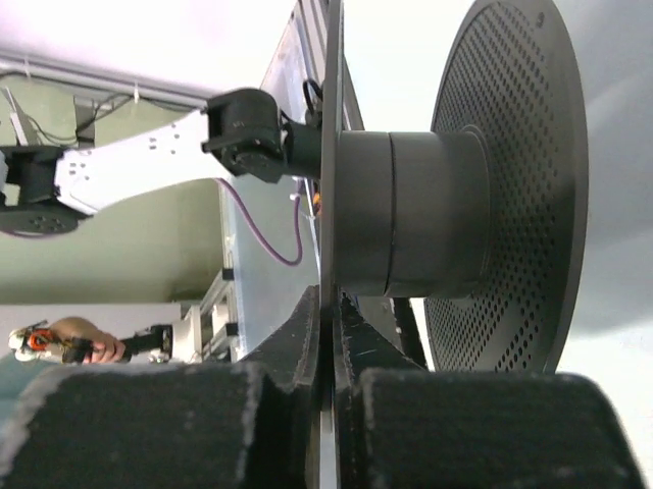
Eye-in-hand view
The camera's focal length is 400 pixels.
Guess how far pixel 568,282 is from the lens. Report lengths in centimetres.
11.5 centimeters
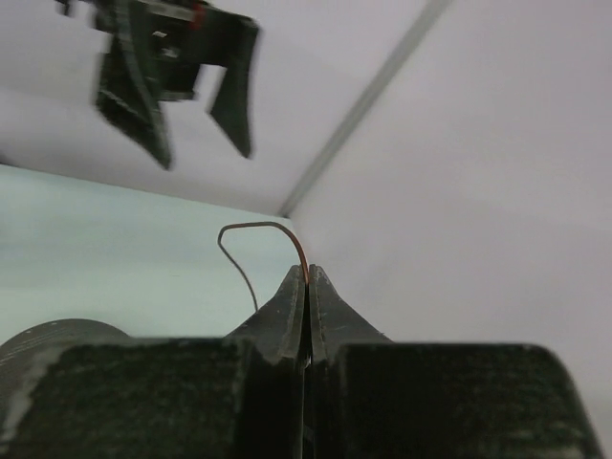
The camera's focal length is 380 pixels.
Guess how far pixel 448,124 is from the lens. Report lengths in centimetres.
77.3 centimeters
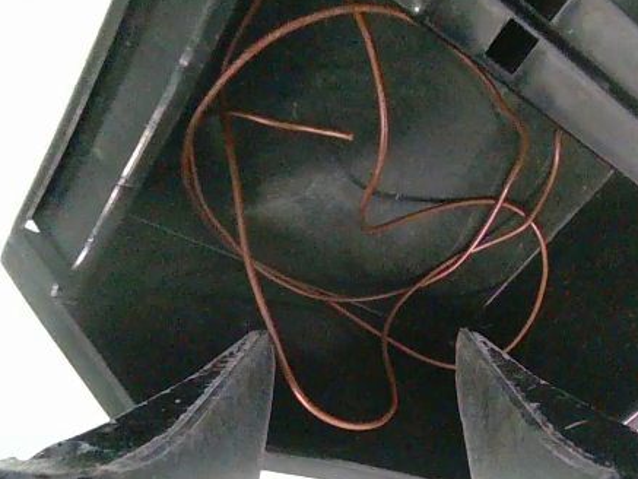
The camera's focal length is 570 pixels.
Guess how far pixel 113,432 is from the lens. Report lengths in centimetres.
8.3 centimeters
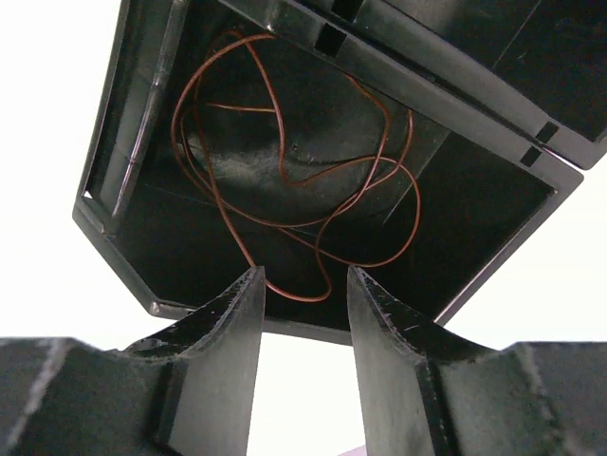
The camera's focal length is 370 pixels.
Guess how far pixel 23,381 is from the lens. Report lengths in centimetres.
3.2 centimeters
